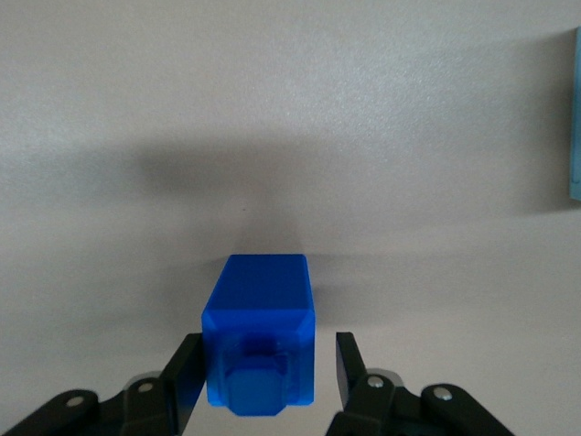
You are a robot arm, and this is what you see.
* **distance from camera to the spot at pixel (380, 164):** 19.4 centimeters
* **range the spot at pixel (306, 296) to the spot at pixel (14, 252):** 17.4 centimeters
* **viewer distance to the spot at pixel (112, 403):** 10.0 centimeters
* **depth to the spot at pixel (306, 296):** 15.3 centimeters
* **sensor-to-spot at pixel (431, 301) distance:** 21.3 centimeters
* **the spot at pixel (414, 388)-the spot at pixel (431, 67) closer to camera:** the spot at pixel (431, 67)
